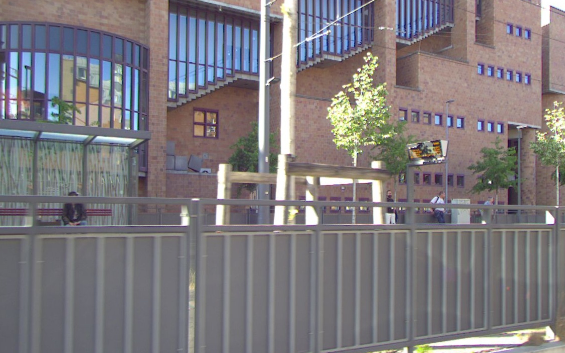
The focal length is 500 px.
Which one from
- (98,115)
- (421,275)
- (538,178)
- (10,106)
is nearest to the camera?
(421,275)

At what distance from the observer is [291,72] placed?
11.7 ft

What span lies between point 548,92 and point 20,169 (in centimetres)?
5310

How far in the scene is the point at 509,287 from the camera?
11.5ft

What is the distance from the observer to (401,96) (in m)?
36.5

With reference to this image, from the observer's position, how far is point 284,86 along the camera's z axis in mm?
3576

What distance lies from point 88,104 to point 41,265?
18.5 meters

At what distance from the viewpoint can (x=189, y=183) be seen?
29092 millimetres

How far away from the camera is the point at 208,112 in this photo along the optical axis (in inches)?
1446

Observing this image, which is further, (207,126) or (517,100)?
(517,100)

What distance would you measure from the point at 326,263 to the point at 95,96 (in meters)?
24.1

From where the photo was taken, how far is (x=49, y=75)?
28182 millimetres

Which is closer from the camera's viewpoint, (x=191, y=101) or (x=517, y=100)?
(x=191, y=101)

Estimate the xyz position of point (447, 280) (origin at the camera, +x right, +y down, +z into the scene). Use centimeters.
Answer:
(108, 66, 326)

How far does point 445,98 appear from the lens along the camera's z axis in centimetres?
3499

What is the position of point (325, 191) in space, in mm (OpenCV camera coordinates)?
(2842, 972, 32792)

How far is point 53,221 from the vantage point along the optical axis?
12.1 metres

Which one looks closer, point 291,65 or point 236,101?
point 291,65

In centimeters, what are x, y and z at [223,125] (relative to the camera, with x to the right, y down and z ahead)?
(-400, -323, 3320)

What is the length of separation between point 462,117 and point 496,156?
14.4ft

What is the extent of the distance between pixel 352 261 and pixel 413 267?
47 centimetres

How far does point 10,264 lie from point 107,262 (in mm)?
1874

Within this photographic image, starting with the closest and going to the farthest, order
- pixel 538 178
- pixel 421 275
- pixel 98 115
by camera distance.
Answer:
pixel 421 275
pixel 98 115
pixel 538 178
